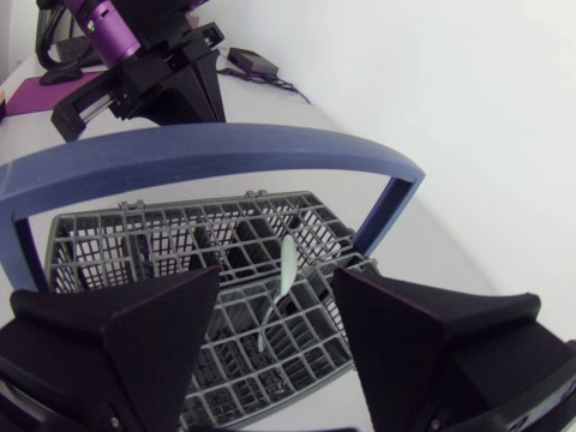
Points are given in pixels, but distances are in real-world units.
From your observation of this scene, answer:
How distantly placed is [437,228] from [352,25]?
649 millimetres

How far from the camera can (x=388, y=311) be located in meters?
0.073

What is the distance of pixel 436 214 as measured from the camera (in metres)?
0.605

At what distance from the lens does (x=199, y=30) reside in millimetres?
172

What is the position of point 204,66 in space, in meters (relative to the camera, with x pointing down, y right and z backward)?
(-0.102, -0.057, -0.161)

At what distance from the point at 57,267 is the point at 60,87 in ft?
2.039

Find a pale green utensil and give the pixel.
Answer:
[287, 267]

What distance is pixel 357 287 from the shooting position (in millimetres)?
94

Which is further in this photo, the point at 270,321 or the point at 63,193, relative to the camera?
the point at 270,321

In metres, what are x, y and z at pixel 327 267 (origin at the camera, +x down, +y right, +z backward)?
(0.036, 0.028, -0.191)

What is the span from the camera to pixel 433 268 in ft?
1.486

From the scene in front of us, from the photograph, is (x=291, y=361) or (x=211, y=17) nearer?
(x=291, y=361)

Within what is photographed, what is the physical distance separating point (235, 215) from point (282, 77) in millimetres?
969

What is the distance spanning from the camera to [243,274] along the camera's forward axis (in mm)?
165

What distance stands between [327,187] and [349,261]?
0.321 m

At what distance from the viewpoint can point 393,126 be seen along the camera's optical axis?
66.5cm

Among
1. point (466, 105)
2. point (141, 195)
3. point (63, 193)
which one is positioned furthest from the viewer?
point (466, 105)

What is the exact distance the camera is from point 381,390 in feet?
0.241
